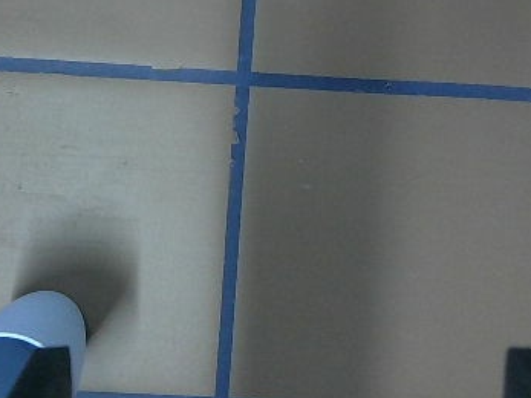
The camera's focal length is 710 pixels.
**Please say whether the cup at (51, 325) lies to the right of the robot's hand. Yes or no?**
No

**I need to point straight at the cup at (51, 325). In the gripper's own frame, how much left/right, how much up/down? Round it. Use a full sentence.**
The sideways and vertical offset from the gripper's axis to the cup at (51, 325) is 12 cm to the left and 11 cm down.

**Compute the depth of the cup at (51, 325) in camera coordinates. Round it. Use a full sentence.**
The cup at (51, 325) sits 44 cm from the camera.

